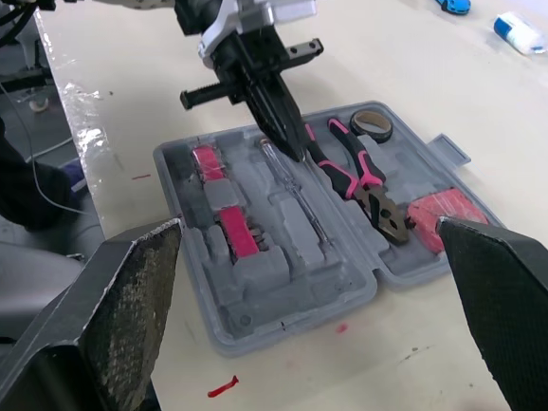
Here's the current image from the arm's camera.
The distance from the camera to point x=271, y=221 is 28.9 centimeters.
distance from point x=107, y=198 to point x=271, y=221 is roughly 14.2 centimeters
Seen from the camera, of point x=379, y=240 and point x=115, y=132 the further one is point x=115, y=132.
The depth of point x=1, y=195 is 89.3 centimeters.
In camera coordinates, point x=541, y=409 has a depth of 6.3 centimeters.
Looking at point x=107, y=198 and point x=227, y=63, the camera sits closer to point x=227, y=63.
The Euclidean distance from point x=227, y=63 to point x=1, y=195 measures 88.9 centimeters.
